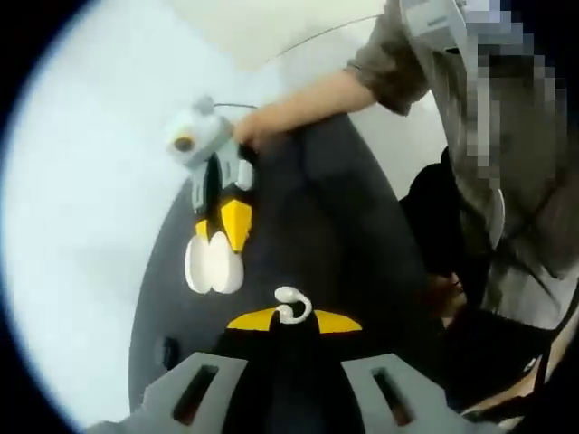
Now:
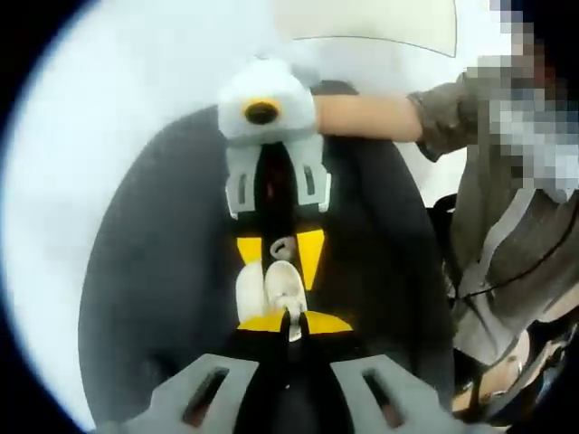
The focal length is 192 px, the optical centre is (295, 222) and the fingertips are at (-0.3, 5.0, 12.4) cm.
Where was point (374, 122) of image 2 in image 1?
[315, 106]
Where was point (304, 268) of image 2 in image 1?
[229, 232]
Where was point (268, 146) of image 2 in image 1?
[210, 157]
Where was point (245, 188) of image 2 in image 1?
[198, 192]
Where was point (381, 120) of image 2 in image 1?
[322, 101]
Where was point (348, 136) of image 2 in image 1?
[294, 127]
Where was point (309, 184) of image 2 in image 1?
[228, 173]
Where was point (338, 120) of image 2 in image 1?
[278, 119]
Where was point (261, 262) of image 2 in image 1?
[207, 236]
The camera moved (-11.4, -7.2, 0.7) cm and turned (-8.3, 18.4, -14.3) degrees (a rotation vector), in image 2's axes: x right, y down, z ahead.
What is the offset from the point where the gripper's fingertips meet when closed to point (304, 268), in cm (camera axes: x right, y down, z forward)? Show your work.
Same point in image 1: (229, 232)
Lens distortion: small
Corrected for the turn = (229, 232) rotated by (8.3, -18.4, 14.3) degrees = (151, 175)
Parallax in x = 151 - 304 = -153 px
Pixels from centre = 151 - 295 = -144 px
Depth = (focal length * move right - pixels from centre * move ahead) / parallax = (192 * (-11.4) - (-144) * 0.7) / (-153) = (-2188.8 - (-100.8)) / (-153) = -2088 / (-153) = 13.6 cm
Right of the camera = (x - centre x) * depth / focal length = (304 - 295) * 13.6 / 192 = 0.6 cm
Down from the camera = (y - centre y) * depth / focal length = (268 - 222) * 13.6 / 192 = 3.3 cm
Offset = (right, down, depth) - fingertips = (0.6, 3.3, 13.6) - (-0.3, 5.0, 12.4) = (0.9, -1.7, 1.2) cm
Between the fingers? maybe
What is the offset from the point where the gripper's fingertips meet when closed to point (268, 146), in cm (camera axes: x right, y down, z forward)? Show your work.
Same point in image 1: (210, 157)
Lens distortion: too large to triangulate
Depth ≈ 16.0 cm
Right of the camera ≈ -2.4 cm
Down from the camera ≈ -6.9 cm
Offset = (right, down, depth) - fingertips = (-2.4, -6.9, 16.0) - (-0.3, 5.0, 12.4) = (-2.1, -11.9, 3.6) cm
Between the fingers? no
